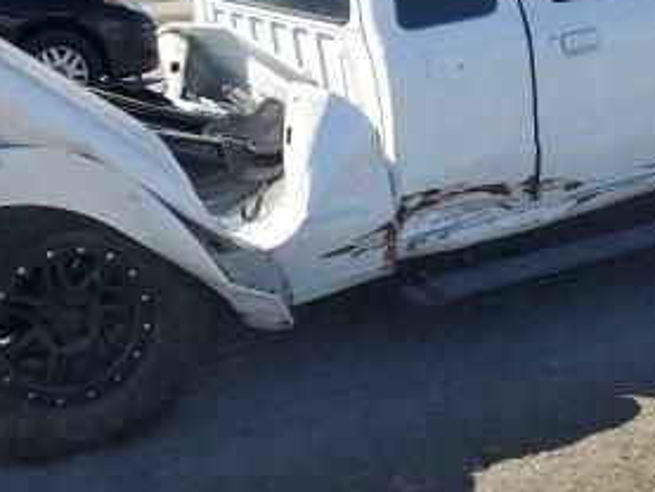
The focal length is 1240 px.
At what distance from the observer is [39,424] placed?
4.08m

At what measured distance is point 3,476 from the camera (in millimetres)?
4117

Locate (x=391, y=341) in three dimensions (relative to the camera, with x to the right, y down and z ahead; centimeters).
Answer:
(25, 38, 499)

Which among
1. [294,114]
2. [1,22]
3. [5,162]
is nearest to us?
[5,162]

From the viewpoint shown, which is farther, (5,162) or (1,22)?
(1,22)

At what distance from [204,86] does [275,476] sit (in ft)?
7.47

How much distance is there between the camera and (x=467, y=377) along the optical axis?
4.63 metres

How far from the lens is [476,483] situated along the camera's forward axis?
12.7 feet

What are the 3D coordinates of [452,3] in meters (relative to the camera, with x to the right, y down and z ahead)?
(0.46, -0.89, 4.51)

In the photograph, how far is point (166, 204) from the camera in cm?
405

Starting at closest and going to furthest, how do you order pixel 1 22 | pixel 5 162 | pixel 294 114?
pixel 5 162
pixel 294 114
pixel 1 22

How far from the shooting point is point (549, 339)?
4933 millimetres

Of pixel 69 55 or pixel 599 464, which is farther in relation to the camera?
pixel 69 55

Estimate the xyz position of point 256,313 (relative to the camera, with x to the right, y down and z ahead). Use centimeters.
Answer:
(-24, 23, 427)

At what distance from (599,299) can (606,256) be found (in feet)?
1.03

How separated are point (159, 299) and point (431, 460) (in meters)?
1.03

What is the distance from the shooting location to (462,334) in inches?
197

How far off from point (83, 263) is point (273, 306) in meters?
0.65

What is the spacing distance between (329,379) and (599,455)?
111 centimetres

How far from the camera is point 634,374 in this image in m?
4.57

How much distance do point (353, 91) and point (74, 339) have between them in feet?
4.41

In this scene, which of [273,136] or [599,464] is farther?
[273,136]

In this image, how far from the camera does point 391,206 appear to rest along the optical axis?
14.7ft
